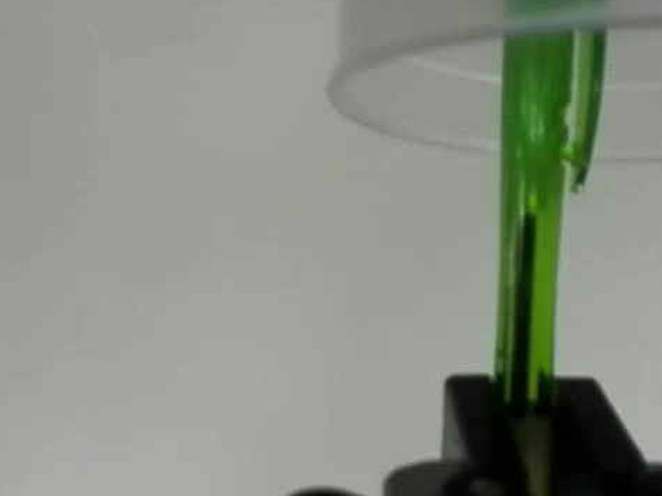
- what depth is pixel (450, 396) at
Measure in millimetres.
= 162
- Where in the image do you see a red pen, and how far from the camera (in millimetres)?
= Not in this picture.
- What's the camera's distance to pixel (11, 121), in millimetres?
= 454
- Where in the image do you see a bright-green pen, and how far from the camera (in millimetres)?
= (534, 203), 164 mm
